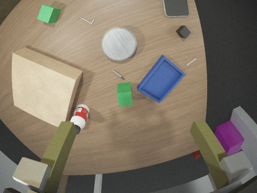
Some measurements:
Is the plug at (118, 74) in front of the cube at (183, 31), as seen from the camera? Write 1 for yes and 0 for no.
0
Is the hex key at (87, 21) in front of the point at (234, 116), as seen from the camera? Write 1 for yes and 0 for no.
1
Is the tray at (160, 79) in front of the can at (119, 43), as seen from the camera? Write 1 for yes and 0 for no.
0
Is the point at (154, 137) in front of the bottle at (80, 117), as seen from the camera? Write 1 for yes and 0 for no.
0
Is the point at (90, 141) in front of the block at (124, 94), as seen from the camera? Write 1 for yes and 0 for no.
0
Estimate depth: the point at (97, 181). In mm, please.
It's roughly 1619 millimeters from the lens.
